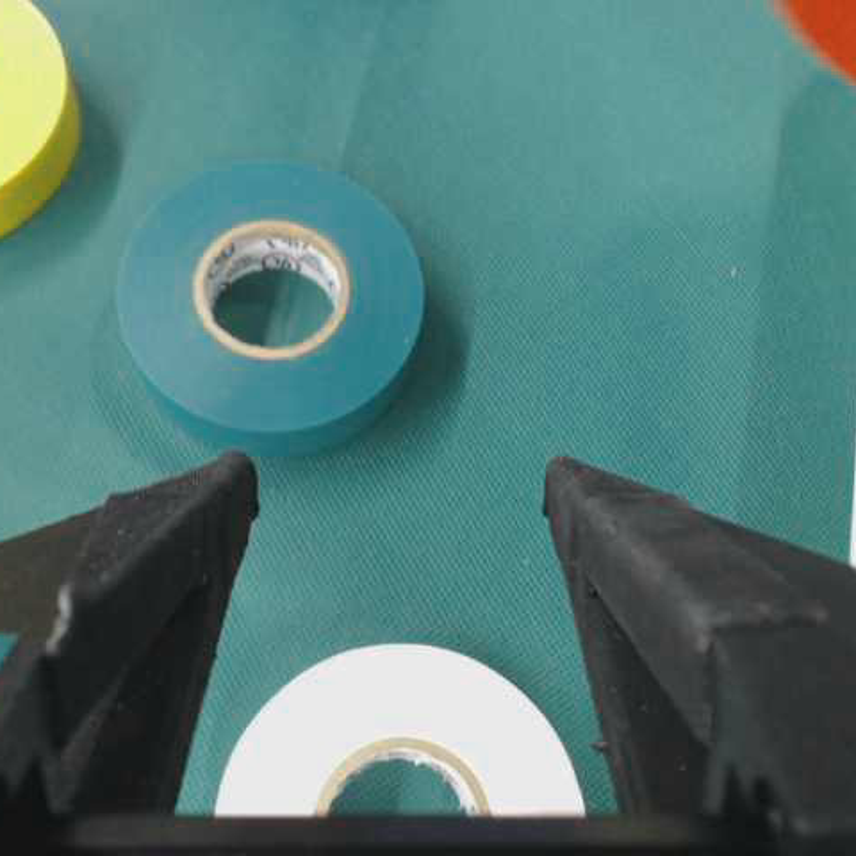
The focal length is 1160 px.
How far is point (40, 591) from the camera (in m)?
0.10
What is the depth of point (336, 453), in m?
0.28
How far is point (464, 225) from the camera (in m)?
0.30
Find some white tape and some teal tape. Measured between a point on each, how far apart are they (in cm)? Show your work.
White tape: at (382, 703), depth ≈ 24.0 cm
Teal tape: at (250, 218), depth ≈ 27.8 cm
Offset in the image plane ≈ 11.3 cm
Depth offset = 27.8 - 24.0 = 3.8 cm
Straight-line distance = √(offset in the image plane² + depth offset²) = √(11.3² + 3.8²) = 11.9 cm
